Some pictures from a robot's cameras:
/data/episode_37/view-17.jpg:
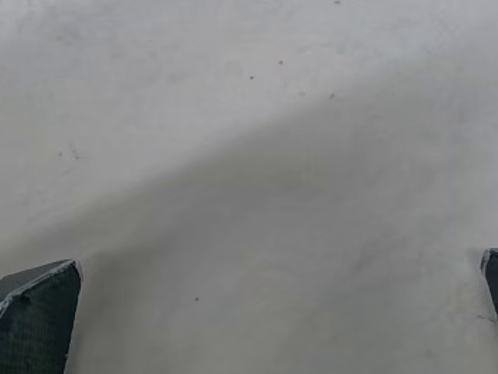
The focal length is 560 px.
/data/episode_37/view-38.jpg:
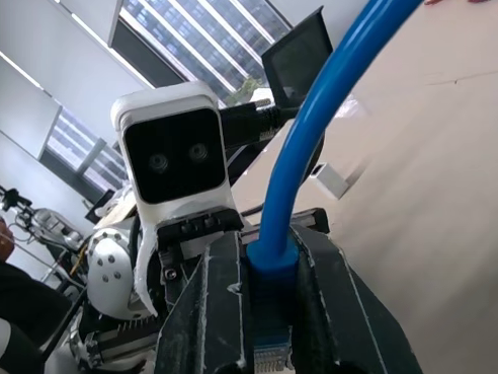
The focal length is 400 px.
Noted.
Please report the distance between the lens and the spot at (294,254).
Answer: Estimated at 3.1 inches.
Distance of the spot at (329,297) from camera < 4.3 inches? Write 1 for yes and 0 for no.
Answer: 1
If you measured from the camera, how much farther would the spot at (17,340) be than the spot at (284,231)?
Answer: Depth difference is 8.7 inches.
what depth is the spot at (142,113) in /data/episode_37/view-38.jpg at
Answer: Maybe 6.6 inches.
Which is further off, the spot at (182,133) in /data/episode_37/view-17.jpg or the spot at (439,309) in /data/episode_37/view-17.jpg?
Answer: the spot at (182,133) in /data/episode_37/view-17.jpg
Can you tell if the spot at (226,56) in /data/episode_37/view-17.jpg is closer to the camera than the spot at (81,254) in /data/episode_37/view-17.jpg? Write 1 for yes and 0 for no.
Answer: 0
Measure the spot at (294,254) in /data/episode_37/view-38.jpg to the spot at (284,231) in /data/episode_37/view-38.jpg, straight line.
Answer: Estimated: 0.2 inches.
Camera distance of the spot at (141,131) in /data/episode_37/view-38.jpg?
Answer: That's 6.7 inches.
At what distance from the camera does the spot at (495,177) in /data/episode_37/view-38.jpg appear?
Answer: Roughly 10.4 inches from the viewpoint.
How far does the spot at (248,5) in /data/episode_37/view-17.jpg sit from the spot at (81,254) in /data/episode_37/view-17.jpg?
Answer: About 4.0 inches apart.
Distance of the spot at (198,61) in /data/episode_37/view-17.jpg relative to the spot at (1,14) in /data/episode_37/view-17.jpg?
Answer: The distance is about 3.0 inches.
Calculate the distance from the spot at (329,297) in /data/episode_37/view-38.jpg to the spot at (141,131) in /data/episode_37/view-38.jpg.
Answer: Around 4.9 inches.
